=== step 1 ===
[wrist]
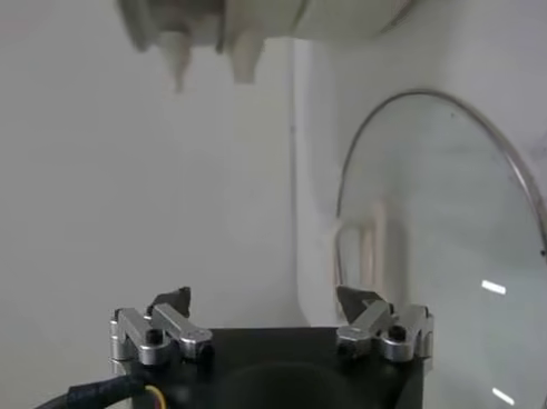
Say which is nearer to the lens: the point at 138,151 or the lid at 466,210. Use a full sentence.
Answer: Looking at the point at 138,151 and the lid at 466,210, what sits nearer the lens is the lid at 466,210.
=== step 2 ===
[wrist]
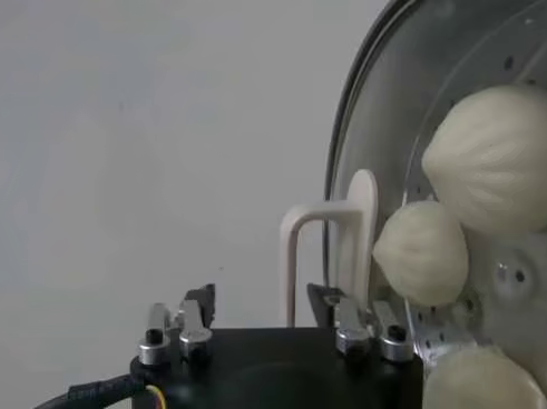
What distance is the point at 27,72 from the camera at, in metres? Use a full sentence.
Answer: In this image, the depth of the point at 27,72 is roughly 0.458 metres.
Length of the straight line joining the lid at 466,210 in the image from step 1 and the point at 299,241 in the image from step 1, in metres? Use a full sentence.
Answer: The 3D distance between the lid at 466,210 in the image from step 1 and the point at 299,241 in the image from step 1 comes to 0.421 metres.
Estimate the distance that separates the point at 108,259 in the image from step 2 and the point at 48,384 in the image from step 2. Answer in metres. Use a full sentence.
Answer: The distance of the point at 108,259 in the image from step 2 from the point at 48,384 in the image from step 2 is about 0.213 metres.
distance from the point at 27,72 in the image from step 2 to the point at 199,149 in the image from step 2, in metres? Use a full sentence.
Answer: The point at 27,72 in the image from step 2 and the point at 199,149 in the image from step 2 sit about 0.250 metres from each other.
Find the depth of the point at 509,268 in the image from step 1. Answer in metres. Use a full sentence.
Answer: Relative to the camera, the point at 509,268 in the image from step 1 sits at a depth of 0.220 metres.
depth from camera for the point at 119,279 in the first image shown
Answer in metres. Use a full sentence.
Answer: The estimated depth of the point at 119,279 in the first image shown from the camera is 0.647 metres.
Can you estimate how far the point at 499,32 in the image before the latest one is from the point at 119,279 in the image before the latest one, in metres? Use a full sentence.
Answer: The segment joining the point at 119,279 in the image before the latest one and the point at 499,32 in the image before the latest one has a length of 0.638 metres.
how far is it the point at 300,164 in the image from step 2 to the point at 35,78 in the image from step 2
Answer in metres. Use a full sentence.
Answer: The point at 300,164 in the image from step 2 and the point at 35,78 in the image from step 2 are 0.375 metres apart.
